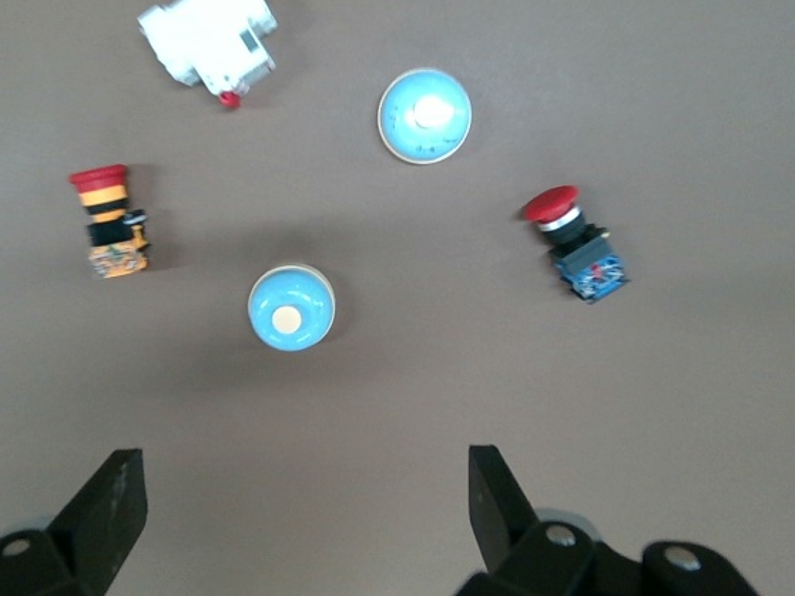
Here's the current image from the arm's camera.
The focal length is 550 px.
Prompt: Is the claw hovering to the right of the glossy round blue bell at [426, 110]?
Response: No.

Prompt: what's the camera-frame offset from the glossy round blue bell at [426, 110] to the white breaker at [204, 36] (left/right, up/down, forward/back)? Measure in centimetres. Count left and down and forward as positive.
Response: [14.2, -4.9, 0.3]

